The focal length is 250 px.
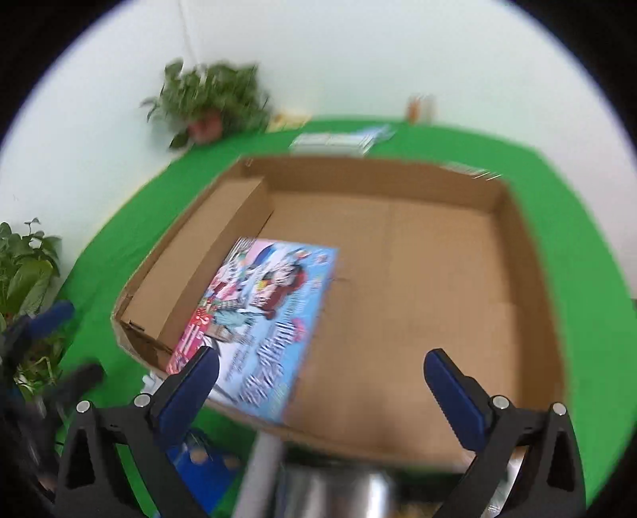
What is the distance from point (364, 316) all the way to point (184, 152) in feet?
3.229

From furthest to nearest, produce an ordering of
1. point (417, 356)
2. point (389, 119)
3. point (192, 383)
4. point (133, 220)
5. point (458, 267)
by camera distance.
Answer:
1. point (389, 119)
2. point (133, 220)
3. point (458, 267)
4. point (417, 356)
5. point (192, 383)

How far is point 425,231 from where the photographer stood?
0.313 m

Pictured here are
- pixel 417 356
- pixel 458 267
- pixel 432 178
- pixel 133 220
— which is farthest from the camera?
pixel 133 220

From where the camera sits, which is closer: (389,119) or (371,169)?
(371,169)

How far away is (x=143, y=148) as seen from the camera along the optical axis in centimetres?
61.5

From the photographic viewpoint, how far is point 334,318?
9.86 inches

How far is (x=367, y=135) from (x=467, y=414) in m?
0.684

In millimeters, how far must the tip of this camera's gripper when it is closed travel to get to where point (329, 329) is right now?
117

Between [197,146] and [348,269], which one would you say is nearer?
[348,269]

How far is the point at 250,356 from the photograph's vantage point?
7.84 inches

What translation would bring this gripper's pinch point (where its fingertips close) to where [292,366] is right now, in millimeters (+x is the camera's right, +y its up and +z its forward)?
(-25, -41, 62)

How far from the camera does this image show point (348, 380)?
207mm

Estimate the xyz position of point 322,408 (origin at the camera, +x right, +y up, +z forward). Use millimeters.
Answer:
(1, -120, 194)

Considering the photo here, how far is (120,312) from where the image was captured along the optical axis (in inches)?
8.09

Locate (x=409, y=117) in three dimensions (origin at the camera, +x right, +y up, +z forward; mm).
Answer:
(300, 527, 660)

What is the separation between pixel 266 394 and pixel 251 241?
186 millimetres

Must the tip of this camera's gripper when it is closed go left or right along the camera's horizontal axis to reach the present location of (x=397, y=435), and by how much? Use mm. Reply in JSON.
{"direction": "right", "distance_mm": 65}

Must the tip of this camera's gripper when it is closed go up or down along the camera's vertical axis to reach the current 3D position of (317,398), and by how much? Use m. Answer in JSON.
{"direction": "down", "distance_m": 0.076}

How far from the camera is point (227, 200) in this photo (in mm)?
318

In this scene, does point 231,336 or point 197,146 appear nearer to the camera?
point 231,336

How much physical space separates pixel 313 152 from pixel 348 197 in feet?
0.711

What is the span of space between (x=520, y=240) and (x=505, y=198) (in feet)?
0.307

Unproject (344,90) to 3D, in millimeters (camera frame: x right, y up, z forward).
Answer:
(82, 639, 672)

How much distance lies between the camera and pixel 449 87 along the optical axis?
1.807ft

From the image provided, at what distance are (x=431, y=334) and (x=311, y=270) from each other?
14.0 centimetres

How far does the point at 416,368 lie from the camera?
202 mm
